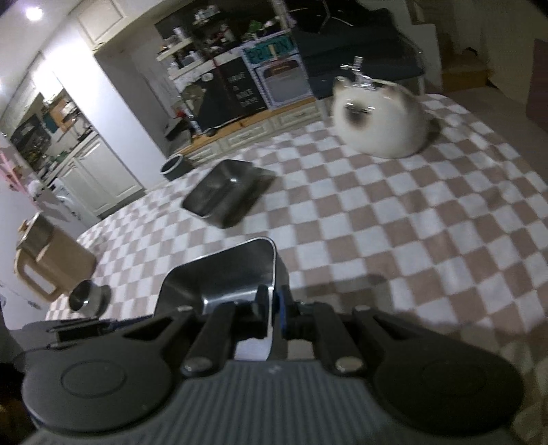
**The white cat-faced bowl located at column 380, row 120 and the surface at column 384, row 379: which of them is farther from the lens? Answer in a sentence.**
The white cat-faced bowl located at column 380, row 120 is further.

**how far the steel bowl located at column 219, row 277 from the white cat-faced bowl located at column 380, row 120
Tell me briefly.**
Looks like 0.301 metres.

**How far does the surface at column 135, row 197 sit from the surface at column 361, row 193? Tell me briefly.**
About 2.564 metres.

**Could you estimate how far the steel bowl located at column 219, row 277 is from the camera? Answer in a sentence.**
That's 0.213 metres.

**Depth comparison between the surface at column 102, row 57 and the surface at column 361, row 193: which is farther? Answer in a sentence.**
The surface at column 102, row 57 sits farther back.

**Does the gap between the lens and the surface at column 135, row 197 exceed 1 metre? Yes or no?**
yes

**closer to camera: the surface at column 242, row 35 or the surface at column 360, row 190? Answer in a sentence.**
The surface at column 360, row 190 is closer.

